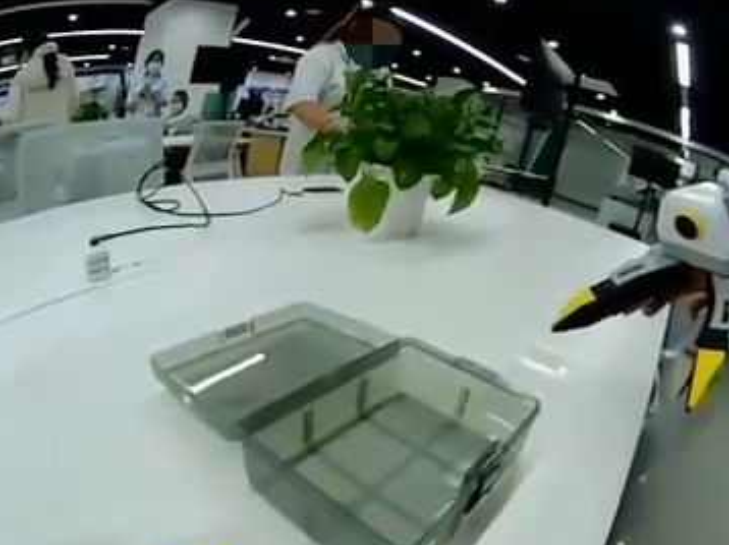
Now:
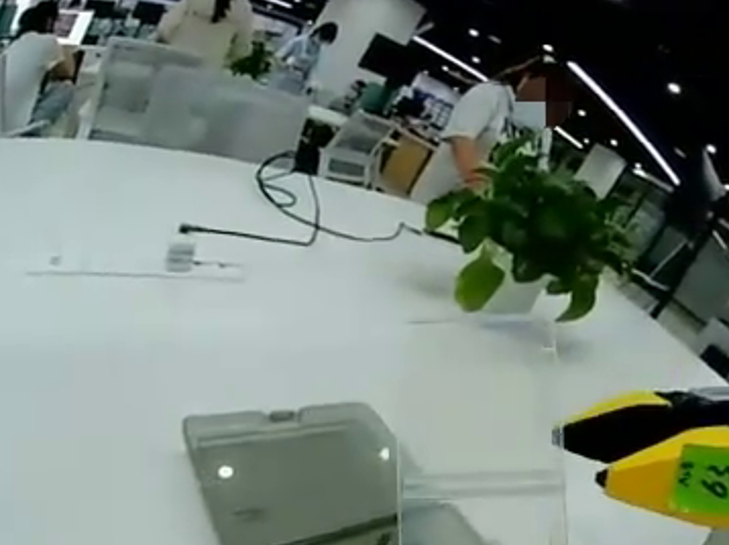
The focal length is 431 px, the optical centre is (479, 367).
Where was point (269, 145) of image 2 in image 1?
[138, 170]
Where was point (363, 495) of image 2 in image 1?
[331, 362]
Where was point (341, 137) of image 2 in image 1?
[195, 153]
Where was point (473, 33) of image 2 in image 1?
[290, 14]
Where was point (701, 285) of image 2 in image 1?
[582, 173]
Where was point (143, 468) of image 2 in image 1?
[126, 421]
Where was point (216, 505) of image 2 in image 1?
[203, 405]
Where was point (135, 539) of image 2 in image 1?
[136, 478]
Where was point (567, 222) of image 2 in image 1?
[429, 119]
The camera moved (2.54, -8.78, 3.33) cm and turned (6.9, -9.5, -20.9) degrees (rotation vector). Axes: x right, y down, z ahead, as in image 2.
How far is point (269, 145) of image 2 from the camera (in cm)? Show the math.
Same point in image 1: (138, 170)
Lens distortion: too large to triangulate
Estimated depth ≈ 94.0 cm
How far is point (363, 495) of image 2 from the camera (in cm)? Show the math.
Same point in image 1: (331, 362)
Lens distortion: too large to triangulate
Estimated depth ≈ 28.9 cm
